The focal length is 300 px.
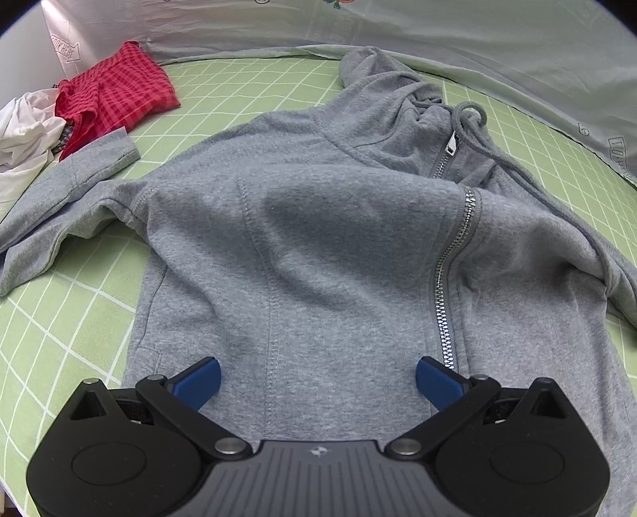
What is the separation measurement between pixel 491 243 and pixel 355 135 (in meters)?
0.151

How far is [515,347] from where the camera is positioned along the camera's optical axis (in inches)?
5.61

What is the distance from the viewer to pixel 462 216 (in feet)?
0.428

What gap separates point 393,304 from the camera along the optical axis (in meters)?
0.157

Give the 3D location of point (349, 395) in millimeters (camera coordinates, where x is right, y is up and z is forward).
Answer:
(16, -51, 137)

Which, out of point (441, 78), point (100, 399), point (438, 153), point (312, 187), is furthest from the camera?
point (441, 78)

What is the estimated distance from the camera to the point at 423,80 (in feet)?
0.869

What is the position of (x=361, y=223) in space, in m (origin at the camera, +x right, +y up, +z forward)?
(0.022, 0.033, 0.143)

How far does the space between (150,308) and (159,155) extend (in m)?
0.187

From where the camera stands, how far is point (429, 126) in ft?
0.640

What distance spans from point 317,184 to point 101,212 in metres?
0.158

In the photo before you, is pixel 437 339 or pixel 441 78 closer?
pixel 437 339

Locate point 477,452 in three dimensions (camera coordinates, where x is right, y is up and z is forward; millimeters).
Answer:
(36, -36, 52)

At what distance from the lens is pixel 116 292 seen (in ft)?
0.570

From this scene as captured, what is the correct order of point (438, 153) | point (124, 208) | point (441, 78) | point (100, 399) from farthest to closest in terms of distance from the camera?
point (441, 78) → point (438, 153) → point (124, 208) → point (100, 399)

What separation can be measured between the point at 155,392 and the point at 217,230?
0.332ft

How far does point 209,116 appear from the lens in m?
0.282

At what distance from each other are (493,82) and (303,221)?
44.8cm

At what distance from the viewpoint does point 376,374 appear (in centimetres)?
14.0

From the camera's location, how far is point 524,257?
0.143 metres

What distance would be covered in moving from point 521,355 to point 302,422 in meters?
0.128

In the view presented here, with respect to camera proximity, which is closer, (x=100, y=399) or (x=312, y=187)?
(x=100, y=399)
